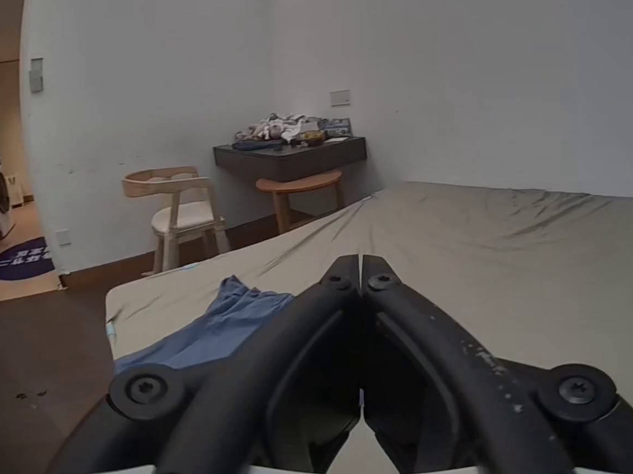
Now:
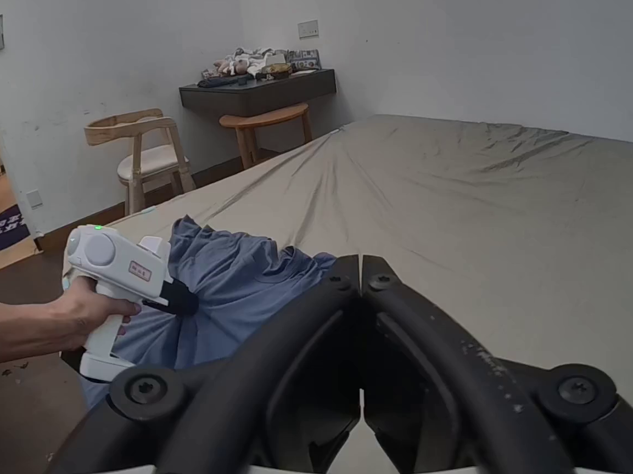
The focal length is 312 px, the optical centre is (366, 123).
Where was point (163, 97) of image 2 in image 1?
[198, 156]
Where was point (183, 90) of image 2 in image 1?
[217, 150]
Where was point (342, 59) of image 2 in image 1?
[373, 128]
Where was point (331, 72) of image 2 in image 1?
[362, 140]
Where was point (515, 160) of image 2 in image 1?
[538, 224]
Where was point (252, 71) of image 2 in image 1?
[286, 136]
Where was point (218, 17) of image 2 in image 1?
[252, 81]
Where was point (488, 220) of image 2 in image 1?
[514, 283]
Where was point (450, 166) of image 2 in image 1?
[478, 233]
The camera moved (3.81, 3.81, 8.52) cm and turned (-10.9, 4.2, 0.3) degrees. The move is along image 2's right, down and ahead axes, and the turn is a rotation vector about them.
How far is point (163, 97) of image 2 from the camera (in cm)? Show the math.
Same point in image 1: (198, 156)
Lens distortion: too large to triangulate
Depth by eye ≈ 181.8 cm
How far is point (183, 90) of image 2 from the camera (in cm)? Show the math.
Same point in image 1: (217, 150)
Lens distortion: too large to triangulate
Depth by eye ≈ 186.3 cm
